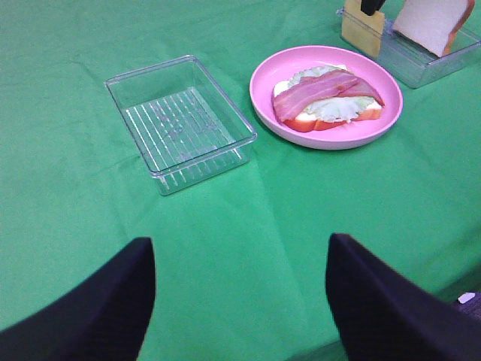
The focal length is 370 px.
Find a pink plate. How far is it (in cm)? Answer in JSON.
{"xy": [279, 67], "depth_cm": 58.0}
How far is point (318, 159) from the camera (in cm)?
47.9
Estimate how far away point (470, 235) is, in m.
0.411
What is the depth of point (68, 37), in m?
0.663
